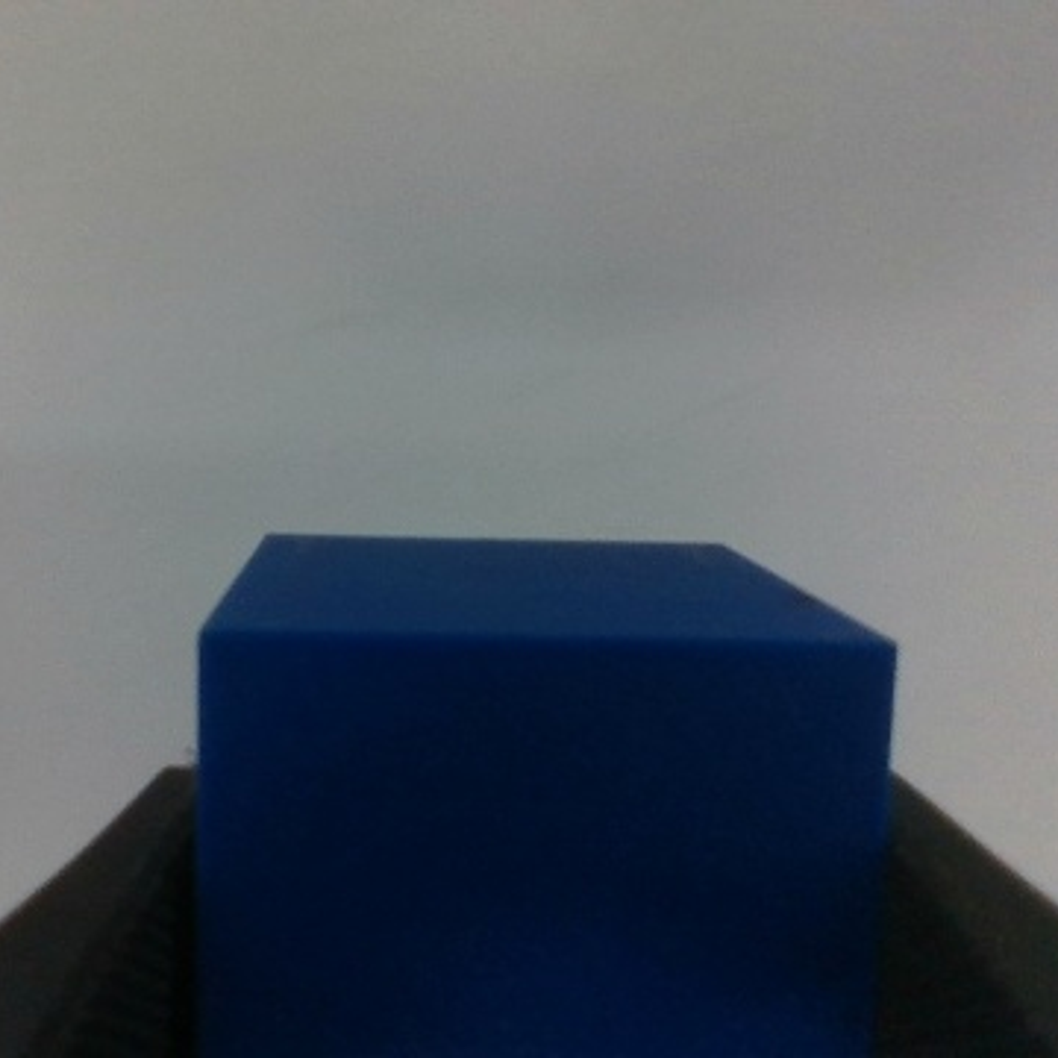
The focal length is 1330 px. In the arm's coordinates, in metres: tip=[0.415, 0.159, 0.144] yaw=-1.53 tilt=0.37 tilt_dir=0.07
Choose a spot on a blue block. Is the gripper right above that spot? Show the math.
Blue block: pixel (545, 797)
Spot straight below the gripper: (515, 880)
Gap right in the image ≈ 0.002 m
Gap up in the image ≈ 0.007 m
Image right, in the arm's axes = (cos(yaw), sin(yaw)) = (cos(-1.53), sin(-1.53)) = (0.041, -0.999)
Image up, in the arm's axes = (-sin(yaw), cos(yaw)) = (0.999, 0.041)
Move = gap right × image right + gap up × image up = 0.002 × (0.041, -0.999) + 0.007 × (0.999, 0.041) = (0.007, -0.002) m
Goal = tip + move = (0.415, 0.159) + (0.007, -0.002) = (0.422, 0.157) m
Length of the move = √(0.007² + (-0.002)²) = 0.007 m
Lined up (within 0.02 m)? 0.007 < 0.02, so yes
